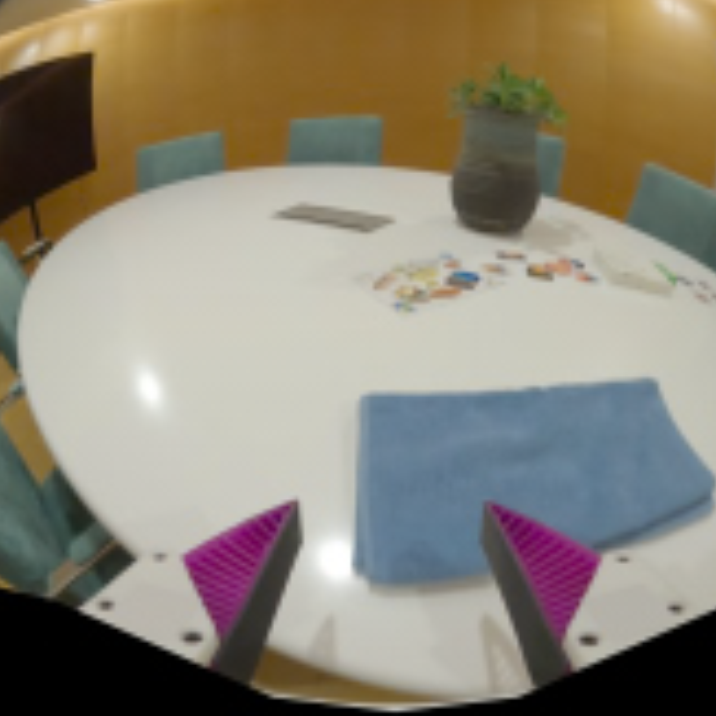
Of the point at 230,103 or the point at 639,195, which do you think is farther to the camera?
the point at 230,103

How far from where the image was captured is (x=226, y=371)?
1.416 ft

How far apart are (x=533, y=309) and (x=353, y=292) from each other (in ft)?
0.886

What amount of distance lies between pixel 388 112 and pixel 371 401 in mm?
3010

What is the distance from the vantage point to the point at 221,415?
375 millimetres

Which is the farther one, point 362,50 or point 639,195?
point 362,50

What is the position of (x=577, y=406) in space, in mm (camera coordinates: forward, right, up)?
(339, 219, -48)

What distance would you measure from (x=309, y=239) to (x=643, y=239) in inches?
37.01

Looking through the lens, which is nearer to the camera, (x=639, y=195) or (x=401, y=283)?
(x=401, y=283)

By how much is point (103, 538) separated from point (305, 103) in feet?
10.828

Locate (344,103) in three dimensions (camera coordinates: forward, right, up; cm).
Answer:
(263.6, -16.0, 207.5)

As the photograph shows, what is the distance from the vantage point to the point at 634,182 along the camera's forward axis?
1.949m

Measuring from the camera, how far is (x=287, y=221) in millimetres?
886

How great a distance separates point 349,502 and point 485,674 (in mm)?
172

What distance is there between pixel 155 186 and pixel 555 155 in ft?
6.295

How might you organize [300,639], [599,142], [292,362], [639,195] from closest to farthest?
[300,639]
[292,362]
[639,195]
[599,142]

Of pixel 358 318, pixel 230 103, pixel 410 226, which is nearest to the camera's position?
pixel 358 318

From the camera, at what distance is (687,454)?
26.9 cm

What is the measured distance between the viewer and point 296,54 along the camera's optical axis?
2.418 m

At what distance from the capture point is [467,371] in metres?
0.416

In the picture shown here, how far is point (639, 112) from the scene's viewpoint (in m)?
1.638

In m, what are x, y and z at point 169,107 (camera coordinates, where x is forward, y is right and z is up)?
(2.477, -1.710, 2.157)

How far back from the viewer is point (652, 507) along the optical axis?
0.775ft
